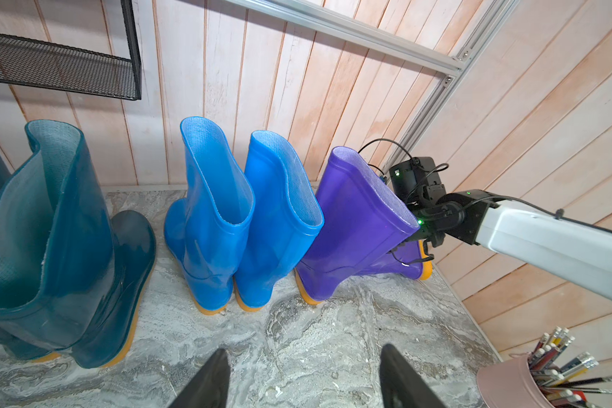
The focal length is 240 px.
- How far forward along the tool axis does the bright blue rain boot seen at (200, 249) sit relative to the gripper's fingertips? Answer in centimetres. Answer in JSON.
- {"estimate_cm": 18.5}
- How far is the purple boot seen at (369, 220) in front of your fingers, counting only the direction they point? Answer in centimetres. Answer in JSON.
- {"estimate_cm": 23.5}
- How far must the arm move sideways so the gripper is aligned with the purple boot seen at (369, 220)? Answer in centimetres. Answer in JSON. Positive means left.
- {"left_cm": -9.0}
- what sideways move puts the gripper in line with the bright blue rain boot seen at (200, 249)? Answer in centimetres. Answer in JSON. Positive means left.
- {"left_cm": 12.8}
